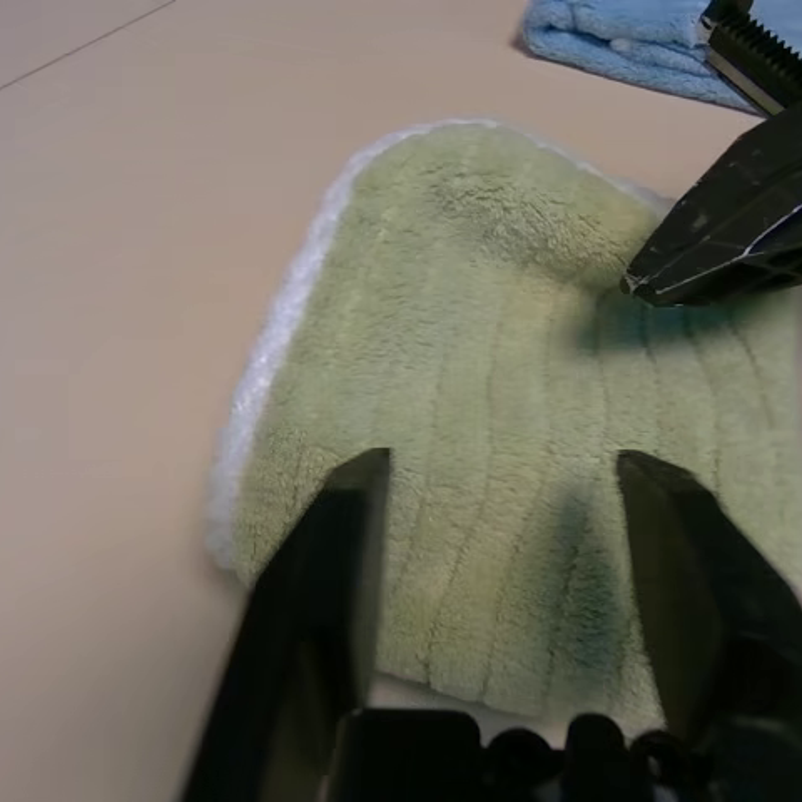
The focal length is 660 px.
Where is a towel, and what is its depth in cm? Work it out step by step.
Pixel: (451, 326)
Endpoints: (421, 682), (651, 195)
Size in the image = sqrt((651 - 421)^2 + (682 - 195)^2) = 539 px
Actual size: about 13.2 cm
Depth = focal length * actual size / size in the image = 660 * 13.2 / 539 = 16.2 cm
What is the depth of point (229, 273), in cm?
23.6
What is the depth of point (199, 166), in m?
0.27
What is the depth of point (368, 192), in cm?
15.7
